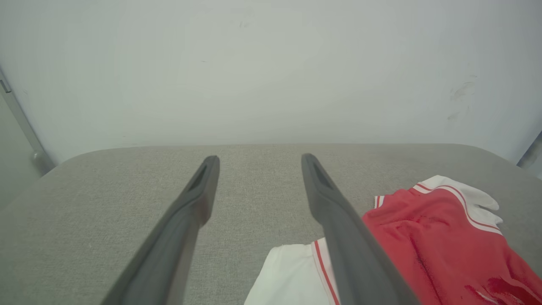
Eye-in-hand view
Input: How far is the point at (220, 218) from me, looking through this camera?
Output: approximately 29.1 cm
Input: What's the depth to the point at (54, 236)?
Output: approximately 25.7 cm
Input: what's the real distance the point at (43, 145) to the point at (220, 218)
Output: approximately 75.6 cm
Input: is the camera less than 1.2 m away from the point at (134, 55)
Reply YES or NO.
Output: YES
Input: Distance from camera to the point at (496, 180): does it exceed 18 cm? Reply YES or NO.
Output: YES
